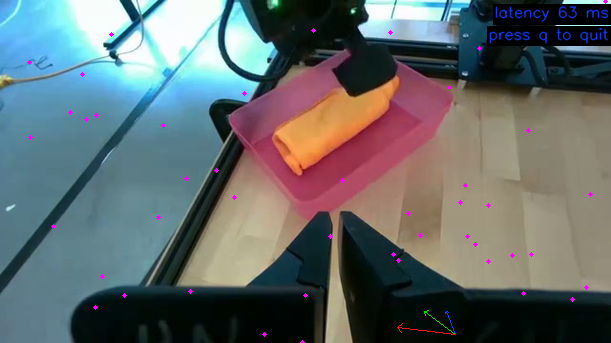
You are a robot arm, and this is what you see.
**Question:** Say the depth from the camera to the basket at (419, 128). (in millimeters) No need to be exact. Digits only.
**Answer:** 390

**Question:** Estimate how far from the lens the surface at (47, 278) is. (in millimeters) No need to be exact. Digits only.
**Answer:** 1315

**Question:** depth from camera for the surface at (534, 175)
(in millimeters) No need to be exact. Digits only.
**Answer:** 395

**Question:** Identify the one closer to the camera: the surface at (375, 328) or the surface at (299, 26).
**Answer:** surface at (375, 328)

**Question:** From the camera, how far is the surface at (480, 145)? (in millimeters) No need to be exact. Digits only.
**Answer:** 430

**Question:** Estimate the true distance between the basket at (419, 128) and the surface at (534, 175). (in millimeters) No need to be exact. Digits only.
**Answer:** 162

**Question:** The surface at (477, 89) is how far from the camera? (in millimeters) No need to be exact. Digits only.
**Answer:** 491

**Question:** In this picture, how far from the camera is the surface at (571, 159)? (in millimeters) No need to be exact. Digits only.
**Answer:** 402

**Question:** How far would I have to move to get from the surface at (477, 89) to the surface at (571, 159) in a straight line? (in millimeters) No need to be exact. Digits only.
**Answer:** 164

